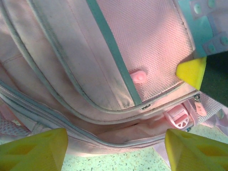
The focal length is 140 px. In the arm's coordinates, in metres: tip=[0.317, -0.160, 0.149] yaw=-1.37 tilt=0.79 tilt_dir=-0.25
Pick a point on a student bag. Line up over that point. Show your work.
Student bag: at (149, 42)
Spot straight below the gripper: (89, 127)
Offset right in the image ≈ 0.053 m
Offset up in the image ≈ 0.095 m
Image right, in the arm's axes = (cos(yaw), sin(yaw)) = (cos(-1.37), sin(-1.37)) = (0.199, -0.980)
Image up, in the arm's axes = (-sin(yaw), cos(yaw)) = (0.980, 0.199)
Move = offset right × image right + offset up × image up = 0.053 × (0.199, -0.980) + 0.095 × (0.980, 0.199) = (0.104, -0.033) m
Target = tip + move = (0.317, -0.160) + (0.104, -0.033) = (0.421, -0.193) m
Distance to move = √(0.104² + (-0.033)²) = 0.109 m
Lined up before moving (within 0.02 m)? 0.109 ≥ 0.02, so no
